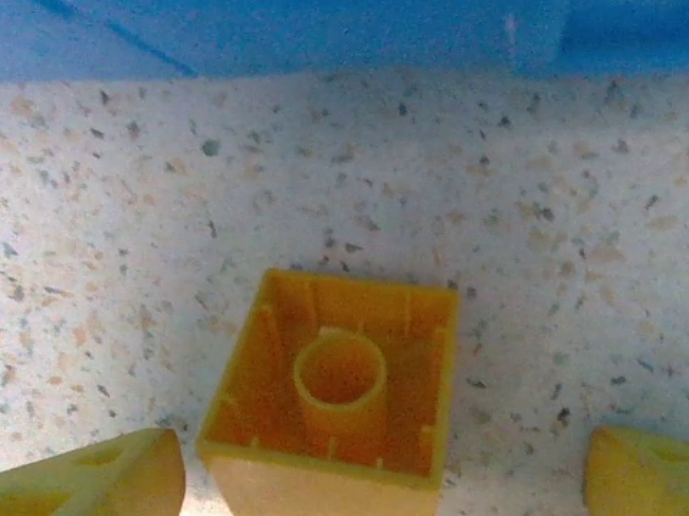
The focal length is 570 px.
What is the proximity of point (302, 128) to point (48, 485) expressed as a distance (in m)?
0.065

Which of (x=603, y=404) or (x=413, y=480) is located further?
(x=603, y=404)

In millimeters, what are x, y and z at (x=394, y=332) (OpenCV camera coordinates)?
(9, 13, 95)

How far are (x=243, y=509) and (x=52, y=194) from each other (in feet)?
0.224

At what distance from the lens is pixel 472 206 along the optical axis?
93 mm

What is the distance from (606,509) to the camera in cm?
8.5

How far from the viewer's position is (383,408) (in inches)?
3.27

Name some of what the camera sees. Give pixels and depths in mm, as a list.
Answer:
- upturned yellow lego [337,408]: 77 mm

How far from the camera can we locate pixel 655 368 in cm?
8.9

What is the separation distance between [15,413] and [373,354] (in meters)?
0.078

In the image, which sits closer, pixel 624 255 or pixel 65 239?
pixel 624 255

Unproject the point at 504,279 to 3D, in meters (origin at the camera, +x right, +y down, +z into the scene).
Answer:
(0.027, 0.004, 0.093)

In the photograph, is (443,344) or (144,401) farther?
(144,401)

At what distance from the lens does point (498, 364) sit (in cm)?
9.4

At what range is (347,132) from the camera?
0.097 meters

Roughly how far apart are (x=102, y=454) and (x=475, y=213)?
0.068 metres

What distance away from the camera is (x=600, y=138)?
0.089m

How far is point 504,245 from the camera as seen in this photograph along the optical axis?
9.3cm
